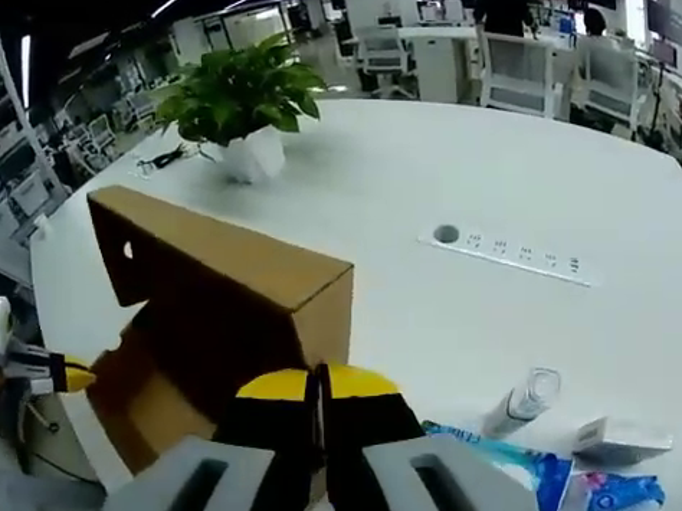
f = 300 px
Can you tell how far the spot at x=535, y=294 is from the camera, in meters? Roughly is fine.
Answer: 0.34 m
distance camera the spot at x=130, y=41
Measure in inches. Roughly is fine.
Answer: 147 in
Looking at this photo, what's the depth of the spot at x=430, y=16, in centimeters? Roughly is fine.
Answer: 383 cm
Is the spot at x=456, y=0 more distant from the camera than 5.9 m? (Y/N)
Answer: N
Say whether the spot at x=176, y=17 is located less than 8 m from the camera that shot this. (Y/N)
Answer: Y
